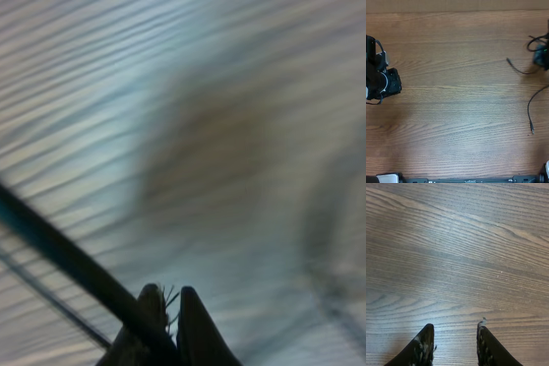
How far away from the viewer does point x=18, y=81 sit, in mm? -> 147 mm
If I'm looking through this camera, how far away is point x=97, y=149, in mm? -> 155 mm
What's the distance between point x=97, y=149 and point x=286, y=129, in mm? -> 89 mm
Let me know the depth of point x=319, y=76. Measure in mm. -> 147 mm
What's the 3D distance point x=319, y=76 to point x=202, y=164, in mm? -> 65 mm
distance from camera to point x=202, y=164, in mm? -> 157 mm
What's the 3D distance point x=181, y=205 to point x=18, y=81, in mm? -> 95 mm
